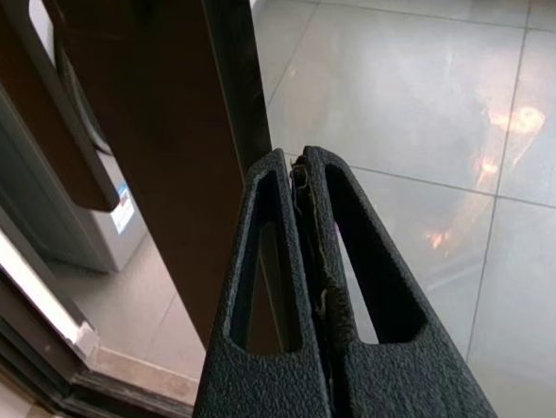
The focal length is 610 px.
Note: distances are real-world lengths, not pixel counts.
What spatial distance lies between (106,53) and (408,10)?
1601 mm

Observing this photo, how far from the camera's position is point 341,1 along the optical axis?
1792 millimetres

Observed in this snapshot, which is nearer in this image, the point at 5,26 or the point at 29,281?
the point at 5,26

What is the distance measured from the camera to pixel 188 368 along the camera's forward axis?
1.196 metres

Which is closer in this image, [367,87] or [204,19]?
[204,19]

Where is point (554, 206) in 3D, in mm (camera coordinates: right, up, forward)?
(593, 6, 1306)

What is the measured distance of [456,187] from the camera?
1.365 m

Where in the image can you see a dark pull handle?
[26,31]

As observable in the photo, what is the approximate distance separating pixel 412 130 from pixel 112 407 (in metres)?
0.921

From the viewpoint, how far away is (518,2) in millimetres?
1690

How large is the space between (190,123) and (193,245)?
0.415 ft

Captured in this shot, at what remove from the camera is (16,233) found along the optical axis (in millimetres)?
951

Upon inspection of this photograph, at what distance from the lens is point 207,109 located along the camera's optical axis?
11.28 inches

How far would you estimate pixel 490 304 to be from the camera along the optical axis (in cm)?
119.5

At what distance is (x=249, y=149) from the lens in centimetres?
32.3

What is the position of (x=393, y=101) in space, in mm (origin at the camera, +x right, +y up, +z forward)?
(293, 275, 1535)

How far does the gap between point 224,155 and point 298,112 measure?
1.263m
